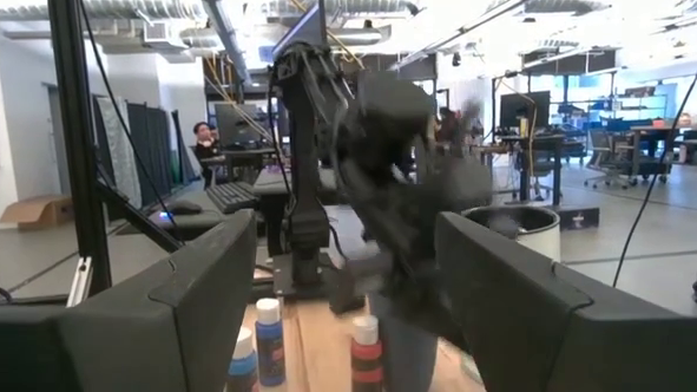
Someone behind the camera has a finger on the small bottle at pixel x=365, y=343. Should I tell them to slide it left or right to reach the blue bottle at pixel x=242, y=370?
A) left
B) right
A
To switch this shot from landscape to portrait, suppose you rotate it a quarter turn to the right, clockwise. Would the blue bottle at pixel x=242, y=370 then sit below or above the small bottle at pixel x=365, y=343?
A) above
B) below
A
